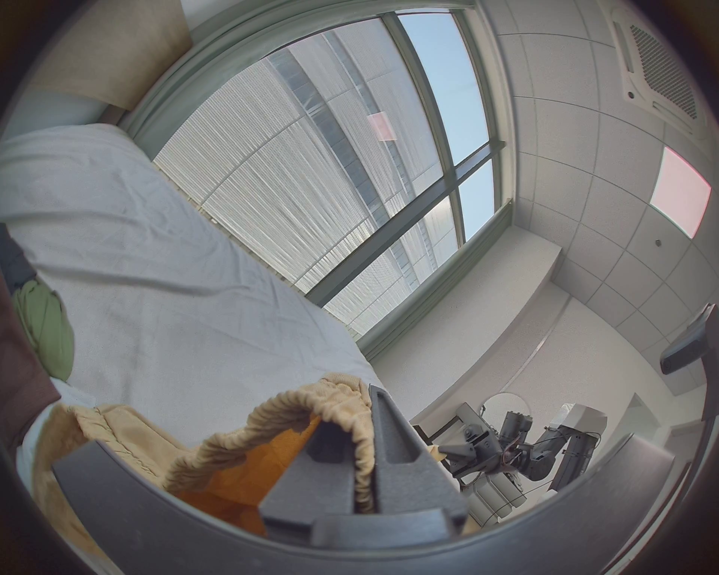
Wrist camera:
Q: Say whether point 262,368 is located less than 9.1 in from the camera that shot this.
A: no
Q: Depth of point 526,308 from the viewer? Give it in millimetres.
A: Estimated at 1881 mm.
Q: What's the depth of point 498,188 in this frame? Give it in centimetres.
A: 198.2 cm, roughly.
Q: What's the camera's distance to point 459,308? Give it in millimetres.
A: The camera is 2045 mm from point 459,308.
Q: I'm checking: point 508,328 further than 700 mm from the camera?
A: yes
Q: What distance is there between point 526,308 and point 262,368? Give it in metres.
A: That's roughly 2.675 m.
